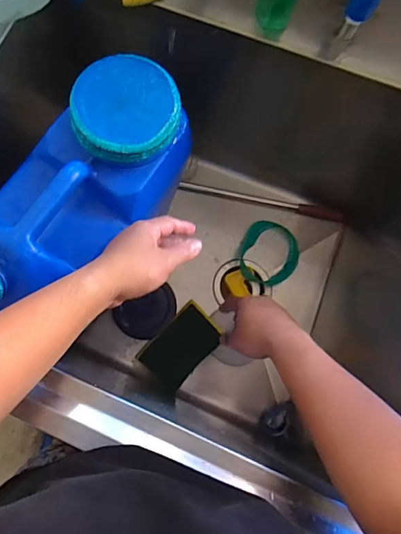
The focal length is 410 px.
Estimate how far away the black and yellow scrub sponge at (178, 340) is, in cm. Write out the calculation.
Edge pixels: (209, 319), (153, 375)
Physical size ≈ 14.7 cm
Apparent size = √((209 - 153)² + (375 - 319)²) = 79 px
Distance from the camera = focal length × physical size / apparent size = 410 × 14.7 / 79 = 76.3 cm
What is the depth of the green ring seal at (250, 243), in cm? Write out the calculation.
Edge pixels: (268, 220), (268, 288)
Physical size ≈ 13.5 cm
Apparent size = 288 - 220 = 68 px
Distance from the camera = focal length × physical size / apparent size = 410 × 13.5 / 68 = 81.4 cm
